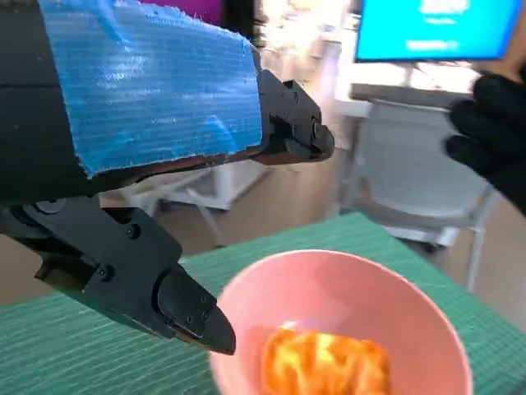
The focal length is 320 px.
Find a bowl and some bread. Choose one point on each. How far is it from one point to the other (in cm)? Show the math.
Bowl: pixel (385, 287), depth ≈ 32.4 cm
Bread: pixel (325, 366), depth ≈ 27.6 cm
Offset across the image ≈ 8.9 cm
Depth offset = 32.4 - 27.6 = 4.8 cm
Straight-line distance = sqrt(offset across the image^2 + depth offset^2) = sqrt(8.9^2 + 4.8^2) = 10.1 cm
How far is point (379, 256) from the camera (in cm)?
48.2
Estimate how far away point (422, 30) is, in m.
1.114
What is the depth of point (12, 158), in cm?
4.9
